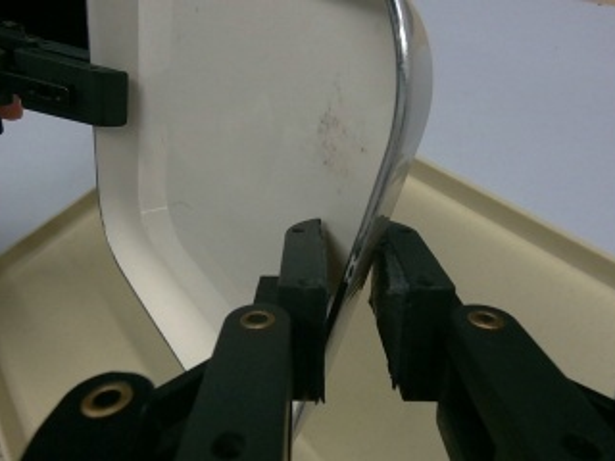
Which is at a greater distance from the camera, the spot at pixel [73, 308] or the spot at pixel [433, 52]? spot at pixel [433, 52]
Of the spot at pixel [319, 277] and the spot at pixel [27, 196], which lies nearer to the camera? spot at pixel [319, 277]
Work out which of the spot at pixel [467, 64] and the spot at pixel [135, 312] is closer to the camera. spot at pixel [135, 312]
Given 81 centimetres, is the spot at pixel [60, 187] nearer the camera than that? yep
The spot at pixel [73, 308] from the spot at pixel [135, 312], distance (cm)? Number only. 4.4
